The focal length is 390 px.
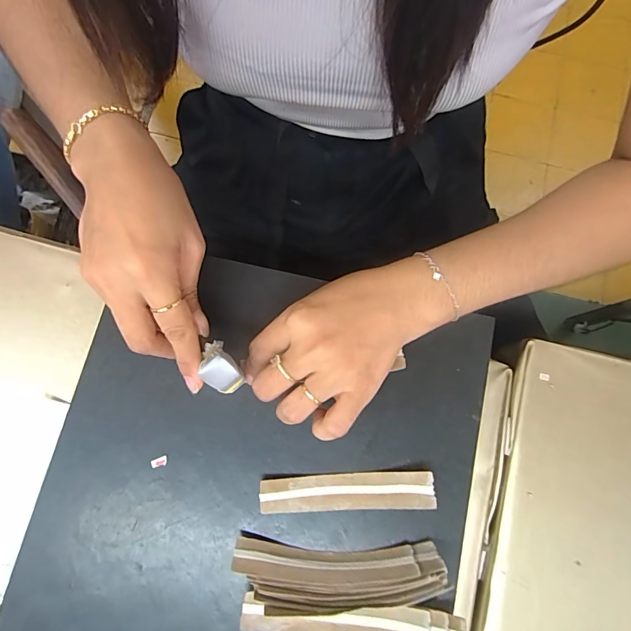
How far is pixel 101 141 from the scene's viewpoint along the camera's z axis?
232 millimetres

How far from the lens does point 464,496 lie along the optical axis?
288mm

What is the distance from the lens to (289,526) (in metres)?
0.275

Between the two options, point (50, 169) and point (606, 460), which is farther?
point (606, 460)

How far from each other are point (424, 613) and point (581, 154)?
1.322m

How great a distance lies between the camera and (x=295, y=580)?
0.250 metres

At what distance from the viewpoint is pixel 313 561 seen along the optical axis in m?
0.263

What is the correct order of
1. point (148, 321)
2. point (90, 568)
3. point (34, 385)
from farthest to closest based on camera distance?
point (34, 385)
point (90, 568)
point (148, 321)

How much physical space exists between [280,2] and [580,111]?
134.2 cm

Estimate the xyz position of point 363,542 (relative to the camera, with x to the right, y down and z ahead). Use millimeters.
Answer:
(34, 161, 275)

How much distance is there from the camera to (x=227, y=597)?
0.862 ft

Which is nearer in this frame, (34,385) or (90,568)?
(90,568)

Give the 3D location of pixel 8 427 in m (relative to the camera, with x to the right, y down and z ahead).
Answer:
(-0.241, 0.088, 0.298)

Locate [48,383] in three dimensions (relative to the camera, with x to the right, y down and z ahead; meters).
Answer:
(-0.216, 0.055, 0.308)

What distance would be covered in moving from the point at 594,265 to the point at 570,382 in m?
0.110

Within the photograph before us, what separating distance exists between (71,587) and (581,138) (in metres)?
1.488

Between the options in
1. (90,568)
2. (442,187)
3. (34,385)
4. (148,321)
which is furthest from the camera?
(442,187)

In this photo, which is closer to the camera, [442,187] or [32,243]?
[32,243]

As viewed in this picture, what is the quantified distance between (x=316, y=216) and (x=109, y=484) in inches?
11.72

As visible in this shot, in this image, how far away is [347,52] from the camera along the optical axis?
213mm

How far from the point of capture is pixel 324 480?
11.13 inches

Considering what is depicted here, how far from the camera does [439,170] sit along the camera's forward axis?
15.47 inches

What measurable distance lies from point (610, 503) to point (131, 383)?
0.378 m
